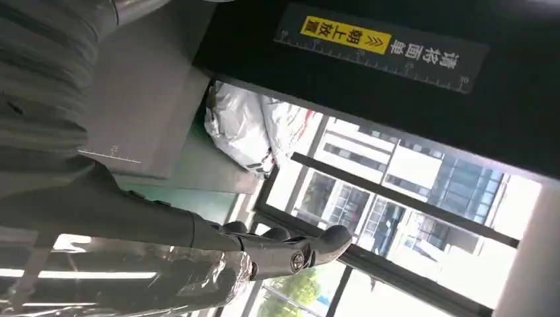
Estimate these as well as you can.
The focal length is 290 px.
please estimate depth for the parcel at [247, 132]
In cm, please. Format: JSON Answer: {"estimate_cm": 48}
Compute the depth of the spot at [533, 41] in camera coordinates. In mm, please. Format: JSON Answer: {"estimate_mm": 250}
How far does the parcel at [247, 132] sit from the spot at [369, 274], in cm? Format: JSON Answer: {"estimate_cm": 201}
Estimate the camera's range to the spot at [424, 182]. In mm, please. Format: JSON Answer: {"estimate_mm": 2426}
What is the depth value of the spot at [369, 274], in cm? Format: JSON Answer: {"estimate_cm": 213}
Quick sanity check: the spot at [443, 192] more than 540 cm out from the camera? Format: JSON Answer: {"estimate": false}
